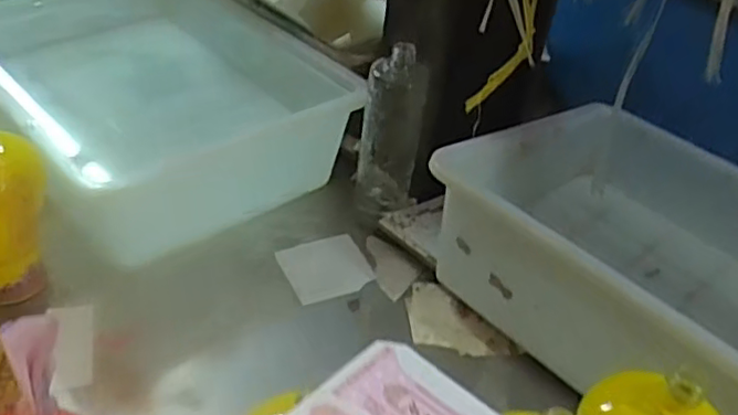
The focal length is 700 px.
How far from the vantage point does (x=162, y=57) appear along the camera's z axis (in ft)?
3.320

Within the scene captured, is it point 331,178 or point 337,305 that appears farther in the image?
point 331,178

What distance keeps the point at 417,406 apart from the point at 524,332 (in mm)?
326

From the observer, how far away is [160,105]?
3.159 feet

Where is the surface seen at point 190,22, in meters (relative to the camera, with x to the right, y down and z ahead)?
(-0.267, -0.277, 1.042)

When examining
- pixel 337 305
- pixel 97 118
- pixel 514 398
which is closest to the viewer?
pixel 514 398

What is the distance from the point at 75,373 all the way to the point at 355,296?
1.003 feet

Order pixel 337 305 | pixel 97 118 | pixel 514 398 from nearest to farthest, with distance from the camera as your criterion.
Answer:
pixel 514 398 → pixel 337 305 → pixel 97 118

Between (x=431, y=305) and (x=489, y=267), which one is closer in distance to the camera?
(x=489, y=267)

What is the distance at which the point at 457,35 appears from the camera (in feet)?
2.512

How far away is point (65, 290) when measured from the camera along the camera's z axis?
752 millimetres

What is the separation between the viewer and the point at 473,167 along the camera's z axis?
2.393ft

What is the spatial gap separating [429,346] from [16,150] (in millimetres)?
475

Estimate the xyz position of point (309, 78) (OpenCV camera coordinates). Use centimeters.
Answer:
(-8.0, -17.3, 93.6)

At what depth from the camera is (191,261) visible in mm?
803

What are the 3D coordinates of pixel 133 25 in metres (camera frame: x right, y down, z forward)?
(-0.354, -0.273, 1.044)

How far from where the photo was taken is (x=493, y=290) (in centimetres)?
73.5

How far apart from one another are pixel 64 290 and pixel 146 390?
6.35 inches

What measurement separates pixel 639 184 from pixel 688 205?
0.217 ft

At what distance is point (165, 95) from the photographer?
3.199ft

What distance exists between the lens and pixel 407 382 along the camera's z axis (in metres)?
0.439

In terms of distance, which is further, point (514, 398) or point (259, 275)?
point (259, 275)

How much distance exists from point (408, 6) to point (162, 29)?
0.439 meters
